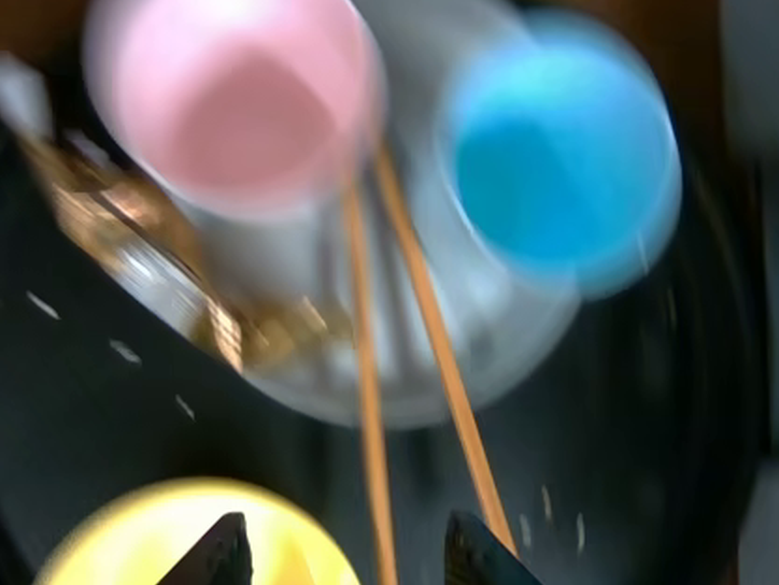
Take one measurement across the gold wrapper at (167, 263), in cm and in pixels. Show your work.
Actual size ≈ 3.6 cm
Edge pixels: (142, 303), (192, 226)
Size in the image = √((192 − 142)² + (303 − 226)²) = 92 px
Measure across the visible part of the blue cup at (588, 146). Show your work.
Actual size ≈ 7.4 cm
Edge pixels: (461, 210), (666, 108)
Size in the image = √((666 − 461)² + (210 − 108)²) = 229 px
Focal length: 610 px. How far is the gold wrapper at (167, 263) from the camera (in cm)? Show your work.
Distance = focal length × actual size ÷ size in the image = 610 × 3.6 ÷ 92 = 23.9 cm
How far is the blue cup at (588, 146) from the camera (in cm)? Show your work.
Distance = focal length × actual size ÷ size in the image = 610 × 7.4 ÷ 229 = 19.7 cm
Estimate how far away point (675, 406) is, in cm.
28.5
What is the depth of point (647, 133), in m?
0.20
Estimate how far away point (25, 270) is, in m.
0.25
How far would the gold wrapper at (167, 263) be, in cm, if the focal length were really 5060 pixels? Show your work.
Distance = focal length × actual size ÷ size in the image = 5060 × 3.6 ÷ 92 = 198.0 cm
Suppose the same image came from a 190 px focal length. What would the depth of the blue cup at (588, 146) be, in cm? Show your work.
Distance = focal length × actual size ÷ size in the image = 190 × 7.4 ÷ 229 = 6.1 cm
